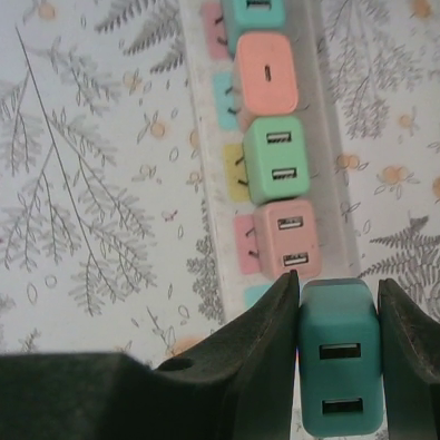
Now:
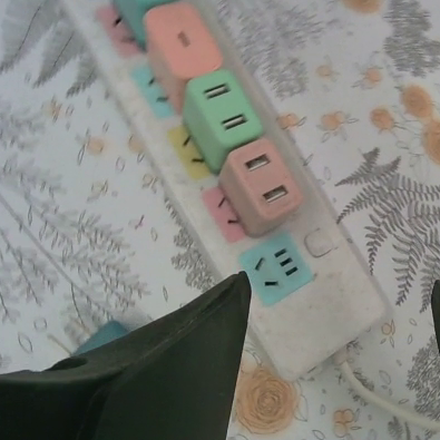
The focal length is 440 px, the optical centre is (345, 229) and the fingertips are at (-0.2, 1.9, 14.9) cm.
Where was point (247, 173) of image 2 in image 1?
[276, 230]
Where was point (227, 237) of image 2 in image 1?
[242, 268]
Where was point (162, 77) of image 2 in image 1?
[239, 90]
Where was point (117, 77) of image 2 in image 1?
[198, 77]
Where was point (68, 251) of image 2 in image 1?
[98, 221]
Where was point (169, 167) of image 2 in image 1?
[214, 182]
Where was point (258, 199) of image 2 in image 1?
[277, 259]
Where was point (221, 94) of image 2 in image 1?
[282, 141]
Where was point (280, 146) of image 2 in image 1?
[326, 194]
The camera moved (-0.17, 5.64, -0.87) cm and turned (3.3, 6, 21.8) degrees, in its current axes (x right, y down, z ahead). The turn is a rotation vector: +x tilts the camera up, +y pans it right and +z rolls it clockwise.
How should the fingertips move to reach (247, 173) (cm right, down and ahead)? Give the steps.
Match in image 1: (276, 230)
Lens distortion: small
With the camera's turn undone = (276, 230) rotated by (-3.3, -6, -21.8) degrees = (239, 290)
Parallax in y = 290 - 173 = 117 px
Pixels from centre = 290 - 229 = 61 px
Depth = (focal length · move down - pixels from centre · move ahead) / parallax = (440 · 5.64 - 61 · (-0.87)) / 117 = (2481.6 - (-53.07)) / 117 = 2534.67 / 117 = 21.7 cm
Right of the camera = (x - centre x) · depth / focal length = (247 - 345) · 21.7 / 440 = -4.8 cm
Down from the camera = (y - centre y) · depth / focal length = (173 - 229) · 21.7 / 440 = -2.8 cm
Offset = (right, down, depth) - fingertips = (-4.8, -2.8, 21.7) - (-0.2, 1.9, 14.9) = (-4.6, -4.7, 6.8) cm
Between the fingers? no
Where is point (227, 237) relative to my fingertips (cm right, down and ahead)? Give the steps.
Match in image 1: (242, 268)
Lens distortion: small
With the camera's turn undone = (242, 268) rotated by (-3.3, -6, -21.8) degrees = (220, 340)
Parallax in y = 340 - 237 = 103 px
Pixels from centre = 340 - 229 = 111 px
Depth = (focal length · move down - pixels from centre · move ahead) / parallax = (440 · 5.64 - 111 · (-0.87)) / 103 = (2481.6 - (-96.57)) / 103 = 2578.17 / 103 = 25.0 cm
Right of the camera = (x - centre x) · depth / focal length = (227 - 345) · 25.0 / 440 = -6.7 cm
Down from the camera = (y - centre y) · depth / focal length = (237 - 229) · 25.0 / 440 = 0.5 cm
Offset = (right, down, depth) - fingertips = (-6.7, 0.5, 25.0) - (-0.2, 1.9, 14.9) = (-6.5, -1.4, 10.1) cm
Between the fingers? no
